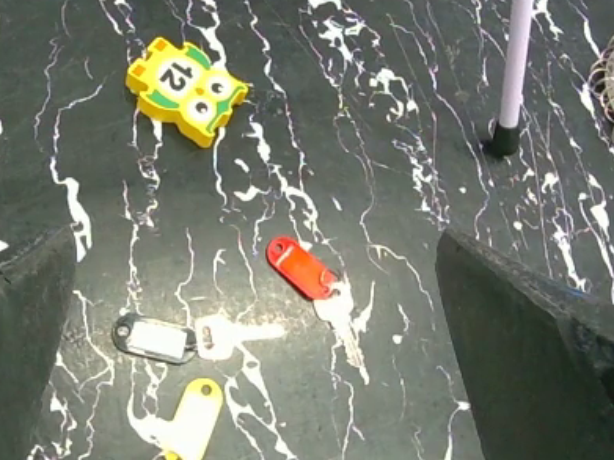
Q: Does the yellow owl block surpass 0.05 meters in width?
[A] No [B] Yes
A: [B]
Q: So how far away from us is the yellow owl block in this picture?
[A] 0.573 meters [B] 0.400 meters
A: [B]
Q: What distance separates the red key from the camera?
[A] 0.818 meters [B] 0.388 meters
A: [B]
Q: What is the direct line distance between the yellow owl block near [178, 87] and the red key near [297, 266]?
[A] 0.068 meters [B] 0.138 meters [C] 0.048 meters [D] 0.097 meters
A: [B]
